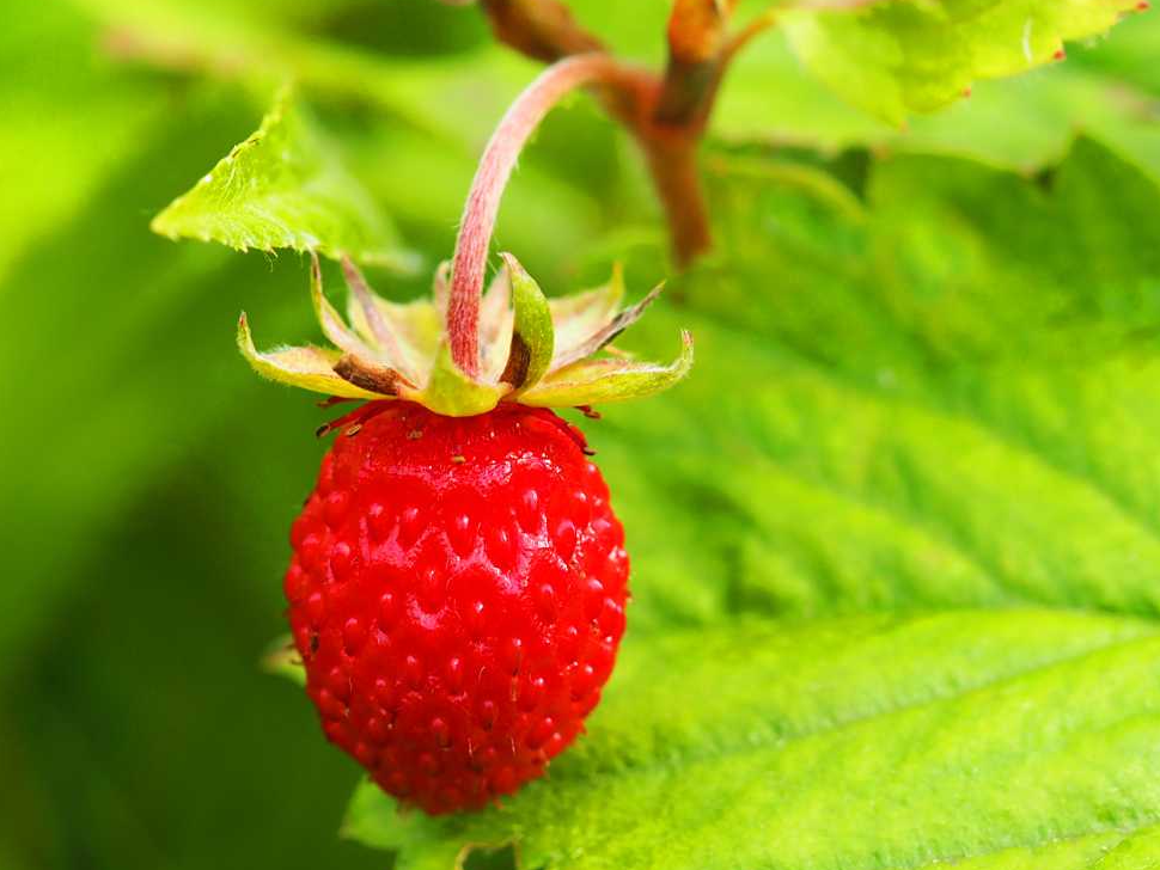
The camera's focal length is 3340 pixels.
Where along the depth axis is the spot at (x=669, y=725), counting from the camera? Round it.
5 in.
Please verify whether the lens is less than 10 in from the ripe red strawberry near (x=457, y=596). (yes/no)
Yes.
Looking at this photo, what's the depth of the spot at (x=93, y=433)? Round it.
6 in.
Tell me how far it is between the spot at (x=930, y=470) and the ripe red strawberry near (x=457, y=596). Round it.
1 in.
Does the spot at (x=1091, y=220) sit beyond the 8 in mark from the camera? (yes/no)
No.
Between the spot at (x=669, y=725) and the spot at (x=93, y=433), what's the distance? Round it.
2 in.
How far does the spot at (x=930, y=470) lie from the point of view of this shot? Round it.
5 in.
